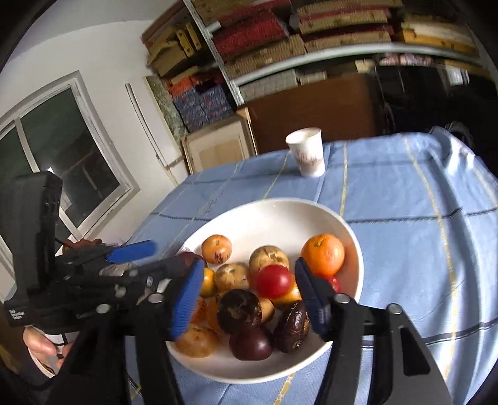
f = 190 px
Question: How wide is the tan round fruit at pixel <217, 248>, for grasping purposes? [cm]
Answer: approx. 4 cm

